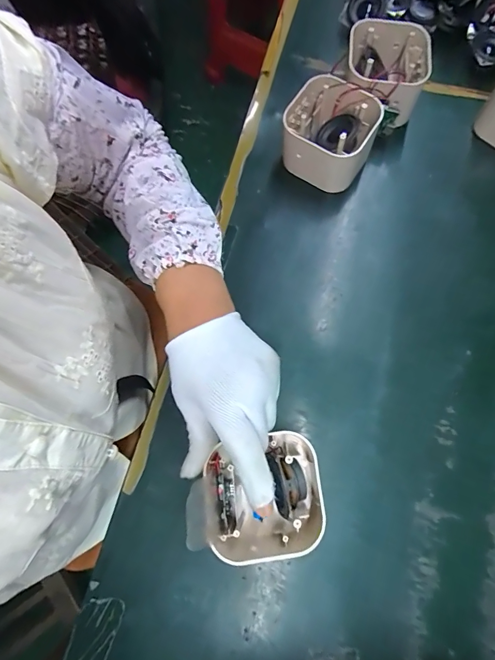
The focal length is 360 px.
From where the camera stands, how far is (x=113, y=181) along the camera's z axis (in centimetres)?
34.6

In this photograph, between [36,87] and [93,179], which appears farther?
[93,179]

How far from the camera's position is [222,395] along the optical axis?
257 millimetres

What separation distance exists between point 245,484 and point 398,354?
0.201 m

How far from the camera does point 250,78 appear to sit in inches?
47.99

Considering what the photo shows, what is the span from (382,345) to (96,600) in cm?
33.8

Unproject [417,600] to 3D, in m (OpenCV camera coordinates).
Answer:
(0.147, 0.232, 0.293)

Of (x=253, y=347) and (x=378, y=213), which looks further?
(x=378, y=213)

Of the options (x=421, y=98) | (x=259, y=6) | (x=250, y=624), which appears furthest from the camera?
(x=259, y=6)

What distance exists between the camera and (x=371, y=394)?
1.112 ft

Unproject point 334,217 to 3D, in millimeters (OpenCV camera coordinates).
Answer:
(101, -127, 394)

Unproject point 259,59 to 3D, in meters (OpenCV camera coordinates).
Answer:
(0.048, -0.867, 1.137)

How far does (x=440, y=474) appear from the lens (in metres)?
0.316

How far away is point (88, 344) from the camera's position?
0.263 metres

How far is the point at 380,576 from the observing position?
0.986 feet

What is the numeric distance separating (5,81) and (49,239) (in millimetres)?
95

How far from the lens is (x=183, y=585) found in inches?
12.39

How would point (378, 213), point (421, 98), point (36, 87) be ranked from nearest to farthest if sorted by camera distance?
1. point (36, 87)
2. point (378, 213)
3. point (421, 98)

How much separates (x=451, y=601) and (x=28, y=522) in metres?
0.333

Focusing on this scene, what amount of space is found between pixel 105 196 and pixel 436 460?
15.88 inches

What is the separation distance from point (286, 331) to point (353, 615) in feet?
0.837

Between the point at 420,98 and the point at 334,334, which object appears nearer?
the point at 334,334

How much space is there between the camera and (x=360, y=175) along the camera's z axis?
1.324ft
